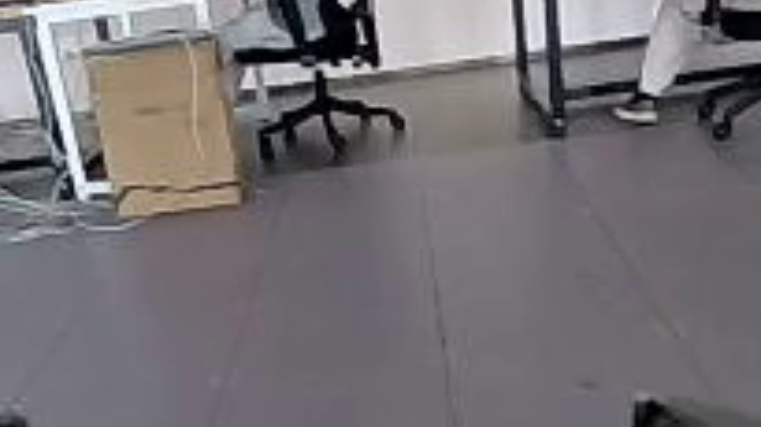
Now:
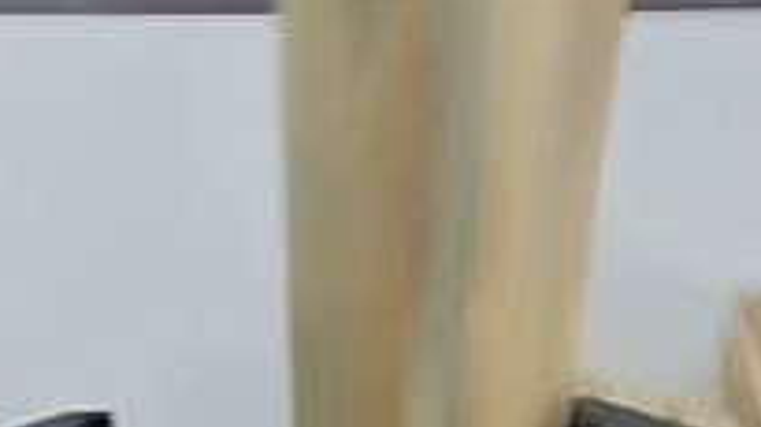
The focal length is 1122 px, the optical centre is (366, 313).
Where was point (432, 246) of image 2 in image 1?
out of view
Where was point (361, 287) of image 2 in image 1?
out of view
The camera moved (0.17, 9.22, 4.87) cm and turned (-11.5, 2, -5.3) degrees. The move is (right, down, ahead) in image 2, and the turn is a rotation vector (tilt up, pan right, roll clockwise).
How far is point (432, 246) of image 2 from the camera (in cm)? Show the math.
Match in image 1: out of view, so can't triangulate
Estimated depth: about 6.4 cm
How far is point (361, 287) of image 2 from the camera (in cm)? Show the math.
Match in image 1: out of view, so can't triangulate
Estimated depth: about 6.6 cm
